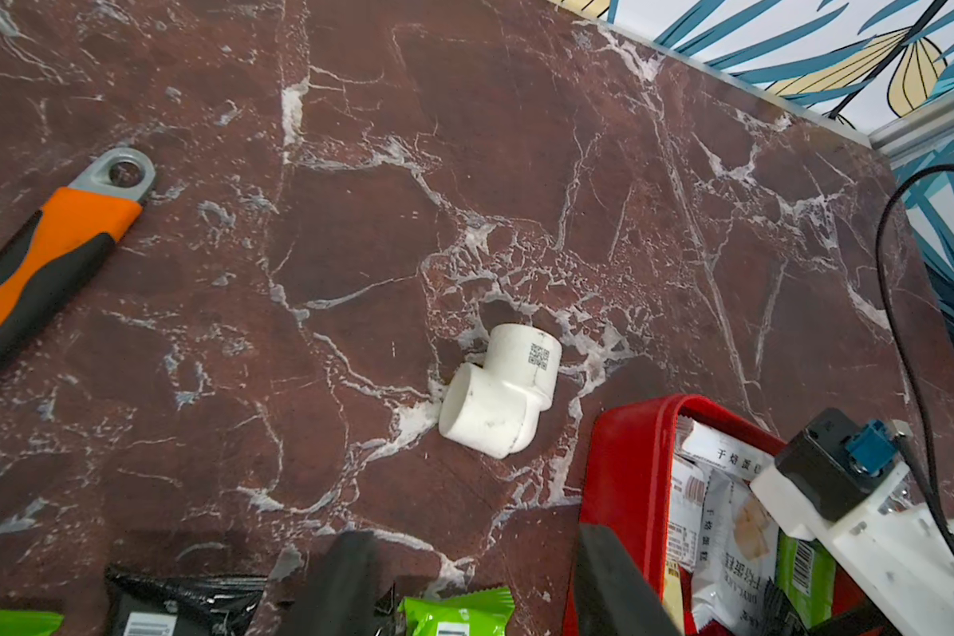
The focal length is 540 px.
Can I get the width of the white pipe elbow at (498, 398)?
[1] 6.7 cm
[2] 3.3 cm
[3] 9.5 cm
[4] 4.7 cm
4
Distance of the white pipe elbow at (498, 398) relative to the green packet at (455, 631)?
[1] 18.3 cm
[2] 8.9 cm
2
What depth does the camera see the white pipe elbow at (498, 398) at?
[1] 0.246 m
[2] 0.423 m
1
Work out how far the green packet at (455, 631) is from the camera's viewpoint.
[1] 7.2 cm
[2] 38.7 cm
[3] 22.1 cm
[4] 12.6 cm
3
